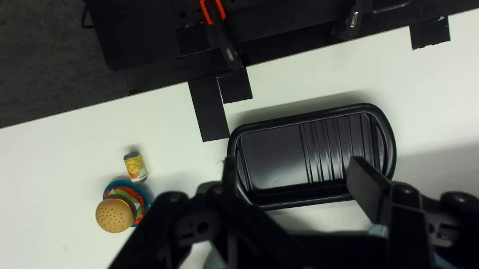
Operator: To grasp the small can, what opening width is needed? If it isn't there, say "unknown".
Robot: 0.031 m
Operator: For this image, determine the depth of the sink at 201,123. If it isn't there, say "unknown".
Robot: unknown
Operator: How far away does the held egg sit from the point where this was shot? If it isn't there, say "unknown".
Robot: unknown
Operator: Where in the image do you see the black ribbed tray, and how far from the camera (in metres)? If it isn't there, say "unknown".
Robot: 277,156, 0.472 m
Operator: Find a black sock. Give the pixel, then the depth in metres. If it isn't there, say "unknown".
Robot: unknown
